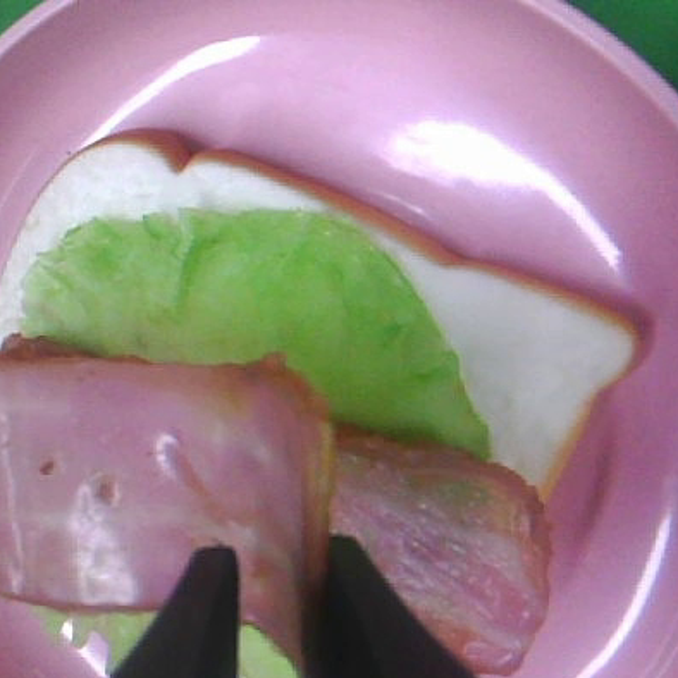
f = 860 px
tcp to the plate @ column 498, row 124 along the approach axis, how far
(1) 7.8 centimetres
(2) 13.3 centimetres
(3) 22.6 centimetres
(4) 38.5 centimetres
(1) 7.8 centimetres
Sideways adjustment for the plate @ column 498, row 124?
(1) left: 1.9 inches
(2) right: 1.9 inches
(2) right: 1.9 inches
